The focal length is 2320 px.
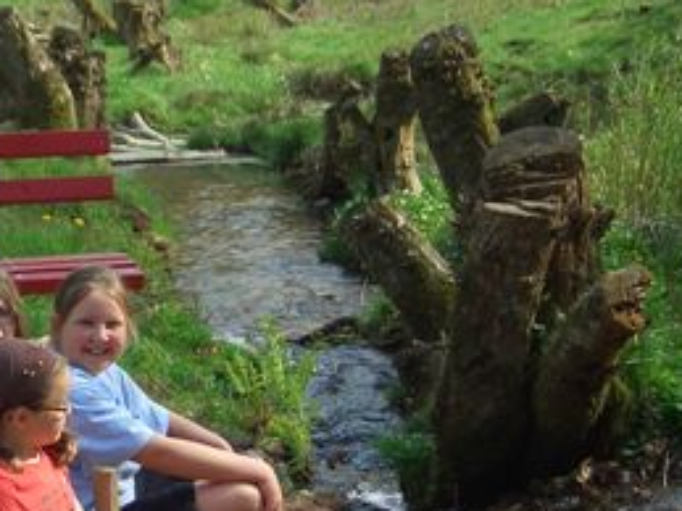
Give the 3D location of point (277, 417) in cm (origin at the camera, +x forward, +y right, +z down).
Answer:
(1090, -30, 76)

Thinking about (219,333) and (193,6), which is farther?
(193,6)

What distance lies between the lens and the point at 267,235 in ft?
58.9

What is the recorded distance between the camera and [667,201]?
12848mm

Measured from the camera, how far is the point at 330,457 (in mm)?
11184

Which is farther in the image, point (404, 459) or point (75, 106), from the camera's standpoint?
point (75, 106)

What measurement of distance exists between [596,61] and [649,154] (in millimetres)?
10691

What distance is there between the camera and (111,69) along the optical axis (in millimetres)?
28923

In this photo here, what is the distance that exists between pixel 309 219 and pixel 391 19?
13421 millimetres

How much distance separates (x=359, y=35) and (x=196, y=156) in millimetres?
7314

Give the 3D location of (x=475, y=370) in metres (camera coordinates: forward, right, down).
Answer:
(9.96, 0.57, 0.49)

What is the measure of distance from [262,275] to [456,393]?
20.3 feet

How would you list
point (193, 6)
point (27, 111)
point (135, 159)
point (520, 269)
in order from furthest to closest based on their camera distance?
point (193, 6)
point (135, 159)
point (27, 111)
point (520, 269)

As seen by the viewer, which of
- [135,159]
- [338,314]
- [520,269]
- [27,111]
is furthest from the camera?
[135,159]

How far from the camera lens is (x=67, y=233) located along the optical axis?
49.2 ft

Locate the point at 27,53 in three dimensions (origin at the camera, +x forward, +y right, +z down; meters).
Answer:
(19.80, -2.67, -1.72)

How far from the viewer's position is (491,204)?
9.73 m

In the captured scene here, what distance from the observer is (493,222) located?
31.9 ft

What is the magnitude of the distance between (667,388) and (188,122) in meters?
15.1

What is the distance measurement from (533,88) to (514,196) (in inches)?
501

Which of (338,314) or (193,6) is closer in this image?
(338,314)

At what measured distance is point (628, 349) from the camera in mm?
10303

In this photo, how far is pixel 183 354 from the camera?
12579mm
